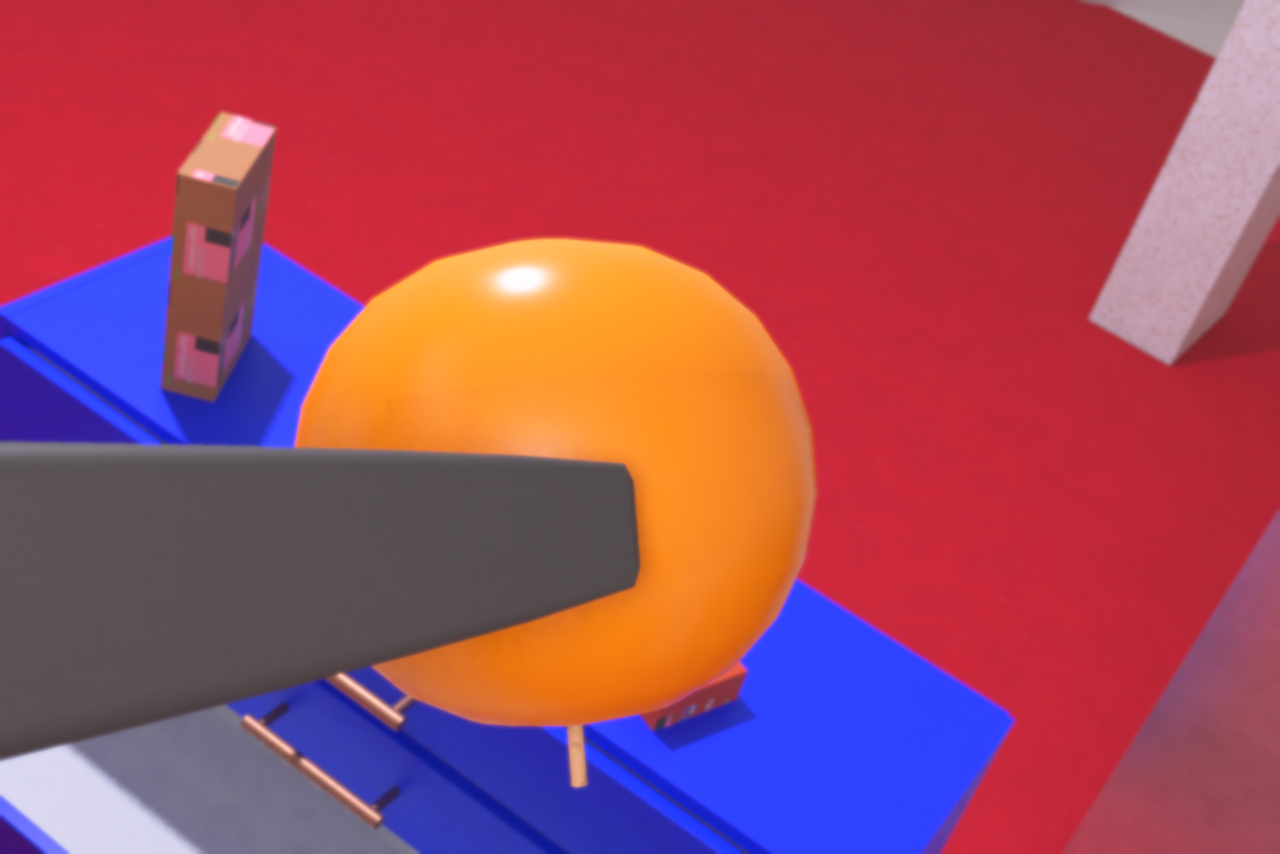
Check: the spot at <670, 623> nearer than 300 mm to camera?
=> Yes
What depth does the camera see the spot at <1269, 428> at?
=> 2571 mm
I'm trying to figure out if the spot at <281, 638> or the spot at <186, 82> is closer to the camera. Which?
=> The spot at <281, 638>
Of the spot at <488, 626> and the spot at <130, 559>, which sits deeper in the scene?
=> The spot at <488, 626>
